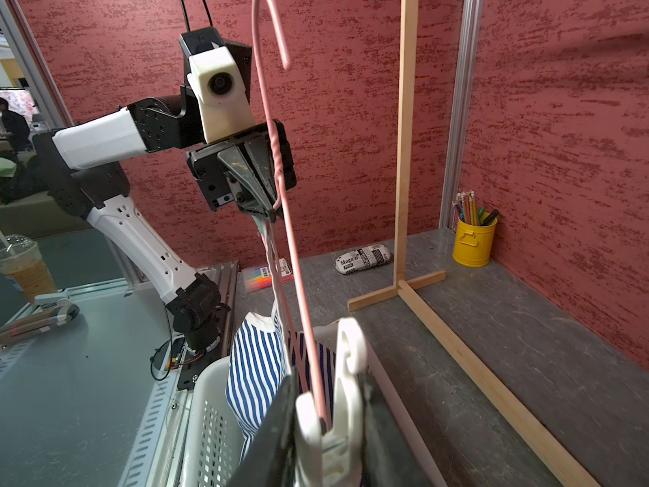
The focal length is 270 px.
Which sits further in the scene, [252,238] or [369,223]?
[369,223]

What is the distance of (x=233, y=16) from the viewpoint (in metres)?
0.605

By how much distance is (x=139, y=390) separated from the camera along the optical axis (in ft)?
1.711

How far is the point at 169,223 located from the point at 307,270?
1.358ft

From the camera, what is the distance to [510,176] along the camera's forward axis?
2.225 feet

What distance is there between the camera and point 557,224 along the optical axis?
585 millimetres

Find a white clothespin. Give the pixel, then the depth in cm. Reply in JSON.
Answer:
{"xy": [344, 370], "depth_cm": 8.4}

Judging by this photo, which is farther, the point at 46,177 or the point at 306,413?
the point at 46,177

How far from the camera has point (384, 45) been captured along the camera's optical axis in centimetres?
69.2

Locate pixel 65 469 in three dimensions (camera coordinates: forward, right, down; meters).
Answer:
(0.422, -0.396, 0.322)

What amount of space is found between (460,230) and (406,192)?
0.278 metres

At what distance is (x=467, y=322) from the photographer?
58.6 centimetres

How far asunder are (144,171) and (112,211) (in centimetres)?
30.1

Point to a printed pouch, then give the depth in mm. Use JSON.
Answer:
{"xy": [361, 258], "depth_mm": 767}

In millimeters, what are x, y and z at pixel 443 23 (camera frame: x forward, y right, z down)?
(698, 309, -533)

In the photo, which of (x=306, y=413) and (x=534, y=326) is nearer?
(x=306, y=413)

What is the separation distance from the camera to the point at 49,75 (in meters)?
0.579

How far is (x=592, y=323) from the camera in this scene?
0.552 metres

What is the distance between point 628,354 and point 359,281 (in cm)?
52.7
